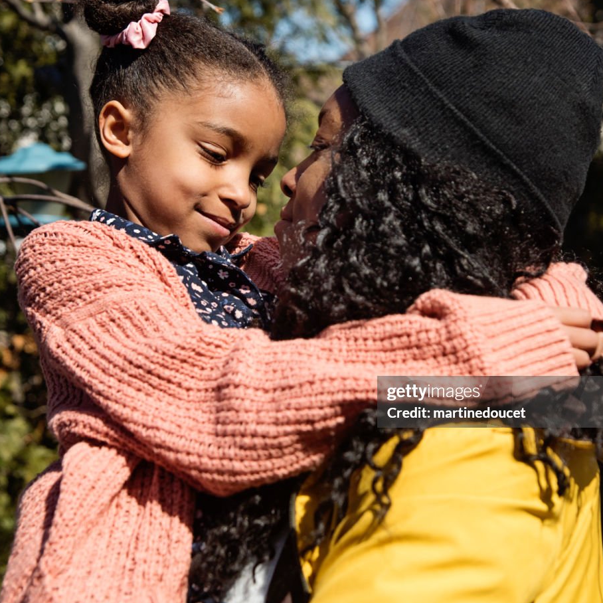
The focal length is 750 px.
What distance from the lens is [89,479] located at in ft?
4.30

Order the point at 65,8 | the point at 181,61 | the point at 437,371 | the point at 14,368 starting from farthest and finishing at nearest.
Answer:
the point at 14,368, the point at 65,8, the point at 181,61, the point at 437,371

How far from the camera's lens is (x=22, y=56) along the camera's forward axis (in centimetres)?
455

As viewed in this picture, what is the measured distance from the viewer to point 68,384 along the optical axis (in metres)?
1.51

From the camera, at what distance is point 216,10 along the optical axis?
2048 millimetres

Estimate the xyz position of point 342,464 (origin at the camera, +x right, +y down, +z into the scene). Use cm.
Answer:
(7, 27, 125)

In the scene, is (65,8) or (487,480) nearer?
(487,480)

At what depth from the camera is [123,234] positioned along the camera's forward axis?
5.30ft

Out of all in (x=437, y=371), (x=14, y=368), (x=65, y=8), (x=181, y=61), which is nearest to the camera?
(x=437, y=371)

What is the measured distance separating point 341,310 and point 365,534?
0.39 metres

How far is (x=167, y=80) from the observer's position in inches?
75.4

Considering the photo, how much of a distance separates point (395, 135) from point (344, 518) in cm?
72

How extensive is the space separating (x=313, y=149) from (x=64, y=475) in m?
0.84

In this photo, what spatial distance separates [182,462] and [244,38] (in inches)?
53.1

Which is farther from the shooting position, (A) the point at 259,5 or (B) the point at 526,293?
(A) the point at 259,5

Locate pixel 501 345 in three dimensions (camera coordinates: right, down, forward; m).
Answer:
(0.32, 0.07, 1.19)

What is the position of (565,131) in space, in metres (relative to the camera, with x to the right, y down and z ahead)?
(0.51, -0.32, 1.42)

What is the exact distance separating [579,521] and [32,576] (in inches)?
39.4

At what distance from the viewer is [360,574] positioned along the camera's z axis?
1.16 m

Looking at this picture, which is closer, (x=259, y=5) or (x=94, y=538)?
(x=94, y=538)

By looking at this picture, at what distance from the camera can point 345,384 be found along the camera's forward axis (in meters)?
1.21

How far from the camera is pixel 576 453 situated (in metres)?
1.42

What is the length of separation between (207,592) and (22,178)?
1778 mm
